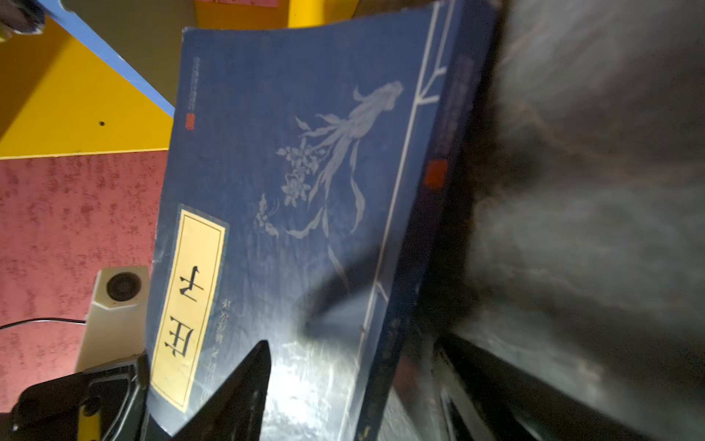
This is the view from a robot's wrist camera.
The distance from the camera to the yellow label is 12.2 cm.
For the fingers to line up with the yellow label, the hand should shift 7.8 cm left.
